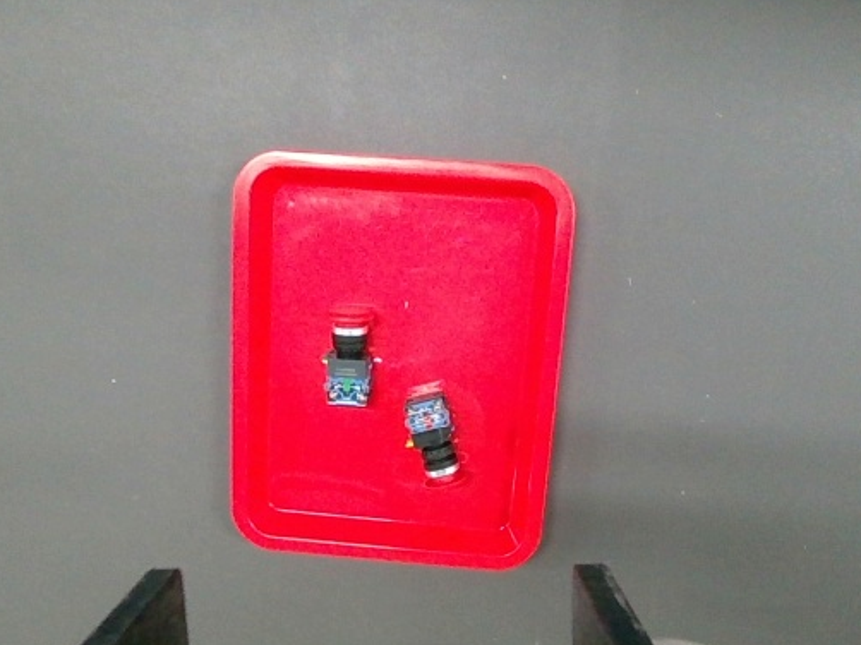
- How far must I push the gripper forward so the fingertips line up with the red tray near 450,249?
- 39.0cm
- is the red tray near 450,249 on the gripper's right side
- Yes
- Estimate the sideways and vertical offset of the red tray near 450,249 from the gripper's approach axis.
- 3.1cm to the right / 11.8cm up
